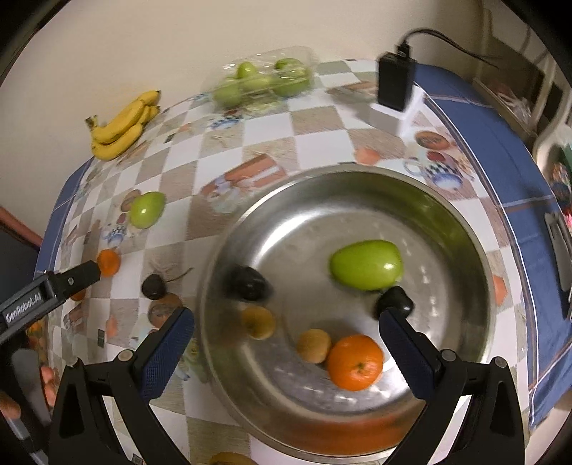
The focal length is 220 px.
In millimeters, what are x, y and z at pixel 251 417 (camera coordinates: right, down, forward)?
(-24, 121, 119)

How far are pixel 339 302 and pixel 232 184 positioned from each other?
0.170 m

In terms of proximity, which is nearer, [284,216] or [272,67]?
[284,216]

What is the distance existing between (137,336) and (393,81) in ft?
1.313

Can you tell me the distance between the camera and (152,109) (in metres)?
0.374

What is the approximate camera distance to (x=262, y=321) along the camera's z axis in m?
0.155

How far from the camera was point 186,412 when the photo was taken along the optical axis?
150 millimetres

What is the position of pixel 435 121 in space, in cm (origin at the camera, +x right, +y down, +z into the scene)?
(21.6, -17.8, 22.1)

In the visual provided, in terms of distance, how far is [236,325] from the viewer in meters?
0.169

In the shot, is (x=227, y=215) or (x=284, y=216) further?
(x=227, y=215)

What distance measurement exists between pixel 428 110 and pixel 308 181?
0.253 meters

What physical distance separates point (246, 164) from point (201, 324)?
183 millimetres

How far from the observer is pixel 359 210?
189mm

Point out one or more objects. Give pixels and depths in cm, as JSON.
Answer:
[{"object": "steel bowl", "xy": [441, 256], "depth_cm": 15.4}, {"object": "green apple", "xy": [366, 265], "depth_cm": 14.1}]

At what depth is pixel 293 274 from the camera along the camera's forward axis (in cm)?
18.3

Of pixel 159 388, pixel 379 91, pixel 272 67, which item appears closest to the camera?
pixel 159 388

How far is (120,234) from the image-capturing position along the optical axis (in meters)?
0.257

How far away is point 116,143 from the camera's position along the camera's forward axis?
34.5 cm
